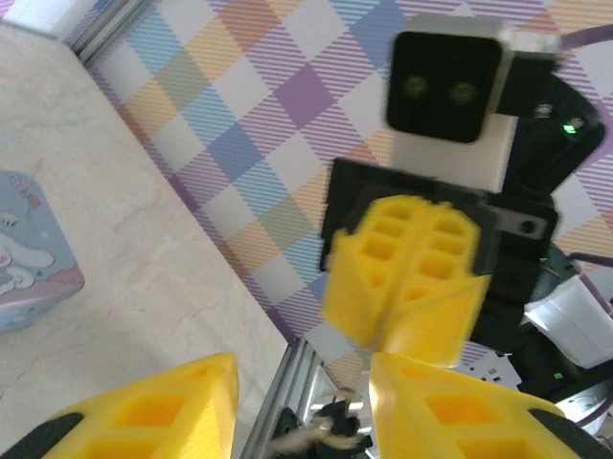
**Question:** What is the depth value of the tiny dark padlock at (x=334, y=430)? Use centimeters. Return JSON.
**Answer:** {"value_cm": 46.0}

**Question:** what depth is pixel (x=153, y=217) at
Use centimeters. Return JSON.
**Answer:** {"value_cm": 61.7}

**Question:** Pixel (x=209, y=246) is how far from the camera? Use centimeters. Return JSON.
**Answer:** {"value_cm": 71.4}

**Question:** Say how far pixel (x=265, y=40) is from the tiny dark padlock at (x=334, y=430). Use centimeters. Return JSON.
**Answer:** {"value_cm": 65.9}

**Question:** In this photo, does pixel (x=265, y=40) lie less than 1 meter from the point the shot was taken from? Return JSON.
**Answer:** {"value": true}

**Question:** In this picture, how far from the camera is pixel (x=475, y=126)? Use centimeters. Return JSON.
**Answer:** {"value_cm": 14.9}

